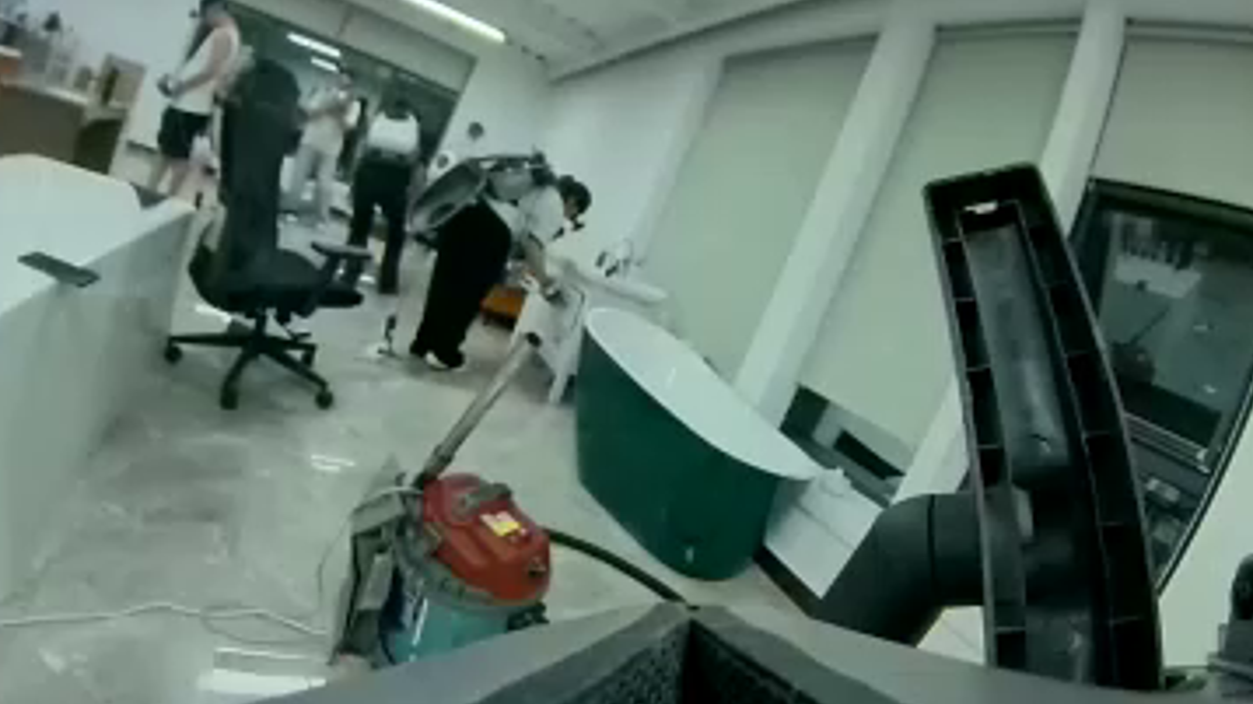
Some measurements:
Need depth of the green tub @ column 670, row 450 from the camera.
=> 180.2 centimeters from the camera.
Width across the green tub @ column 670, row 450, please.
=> About 96.1 centimeters.
